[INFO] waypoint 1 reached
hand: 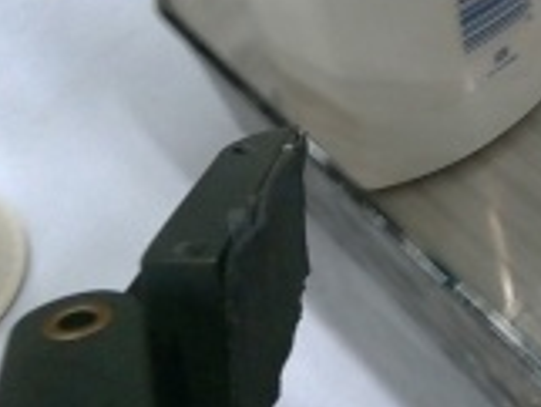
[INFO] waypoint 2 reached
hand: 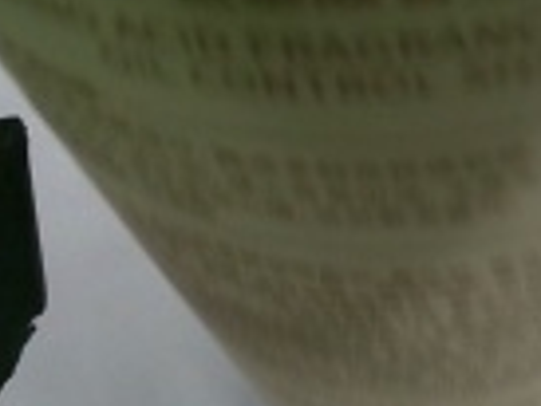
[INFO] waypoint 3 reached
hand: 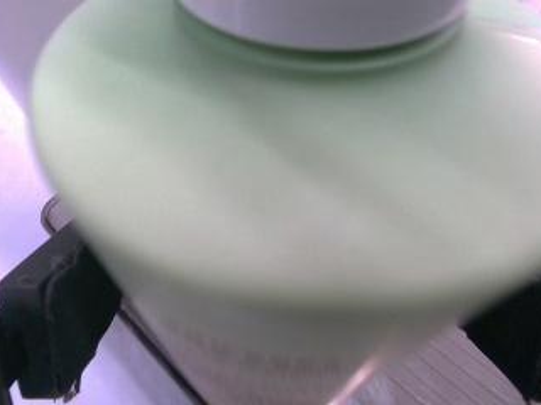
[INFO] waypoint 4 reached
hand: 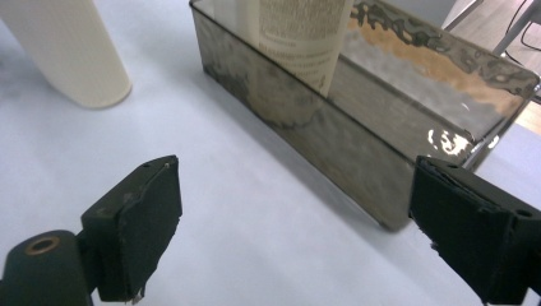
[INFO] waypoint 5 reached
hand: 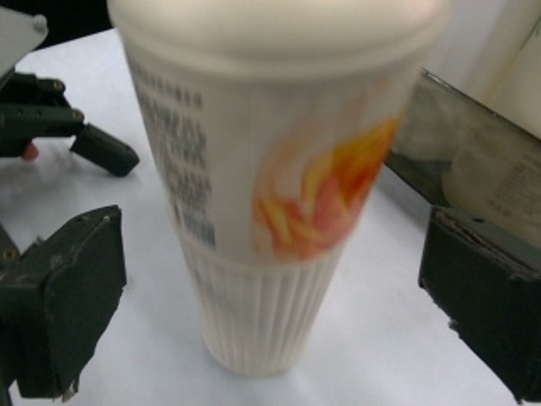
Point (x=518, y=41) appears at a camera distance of 176 millimetres.
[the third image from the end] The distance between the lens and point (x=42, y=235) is 237 millimetres.
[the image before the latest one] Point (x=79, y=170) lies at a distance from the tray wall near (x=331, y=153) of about 209 millimetres.
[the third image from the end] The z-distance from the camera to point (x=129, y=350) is 199 millimetres.
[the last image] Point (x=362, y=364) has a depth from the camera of 183 millimetres.
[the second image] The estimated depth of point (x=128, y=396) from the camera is 202 millimetres.
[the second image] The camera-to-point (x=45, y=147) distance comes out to 237 millimetres.
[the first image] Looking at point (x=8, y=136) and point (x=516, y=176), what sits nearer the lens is point (x=516, y=176).
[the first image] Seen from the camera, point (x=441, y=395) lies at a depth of 193 millimetres.
